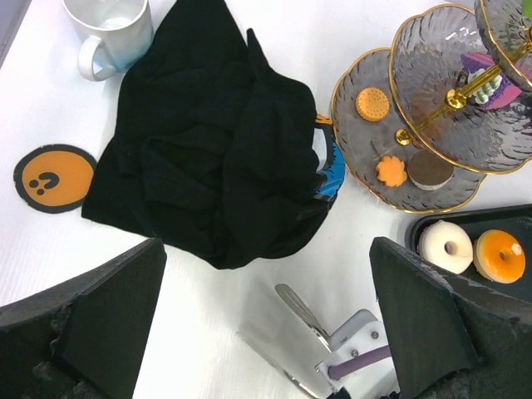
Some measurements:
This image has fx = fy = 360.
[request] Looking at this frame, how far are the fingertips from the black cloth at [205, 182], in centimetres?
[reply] 25.9 cm
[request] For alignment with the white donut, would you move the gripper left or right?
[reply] Right
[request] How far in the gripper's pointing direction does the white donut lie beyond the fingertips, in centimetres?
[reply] 16.8 cm
